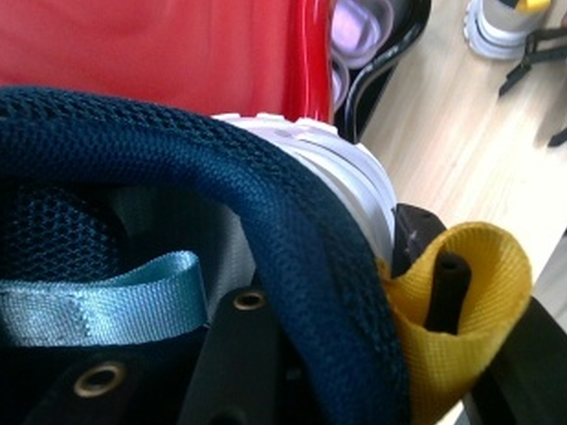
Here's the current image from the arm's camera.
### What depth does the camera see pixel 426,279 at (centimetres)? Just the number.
7.4

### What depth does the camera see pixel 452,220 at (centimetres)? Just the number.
46.9

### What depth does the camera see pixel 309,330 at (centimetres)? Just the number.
6.3

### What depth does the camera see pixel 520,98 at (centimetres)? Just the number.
44.2

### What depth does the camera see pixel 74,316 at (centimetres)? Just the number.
8.9

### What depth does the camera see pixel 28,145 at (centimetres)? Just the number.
7.0

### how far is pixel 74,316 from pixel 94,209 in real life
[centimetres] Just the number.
2.4

